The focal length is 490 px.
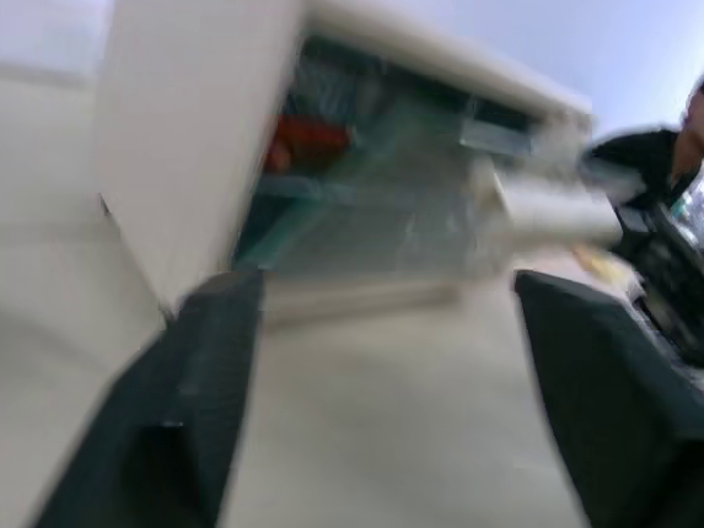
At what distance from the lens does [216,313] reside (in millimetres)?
75

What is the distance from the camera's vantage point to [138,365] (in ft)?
0.220

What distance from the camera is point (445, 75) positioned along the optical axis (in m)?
0.234

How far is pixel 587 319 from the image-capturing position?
75mm

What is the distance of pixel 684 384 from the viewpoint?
0.062 meters

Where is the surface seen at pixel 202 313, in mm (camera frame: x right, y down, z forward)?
(-23, 8, 75)

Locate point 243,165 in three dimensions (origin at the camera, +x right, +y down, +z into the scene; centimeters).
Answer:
(-4.1, -3.7, 18.3)

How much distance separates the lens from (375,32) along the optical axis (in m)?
0.192

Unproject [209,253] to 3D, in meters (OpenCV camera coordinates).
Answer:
(-0.062, -0.005, 0.210)

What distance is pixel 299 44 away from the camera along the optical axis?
0.174 m

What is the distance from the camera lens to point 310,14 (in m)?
0.168

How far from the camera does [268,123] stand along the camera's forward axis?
0.174 metres

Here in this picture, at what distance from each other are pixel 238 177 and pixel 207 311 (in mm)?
119
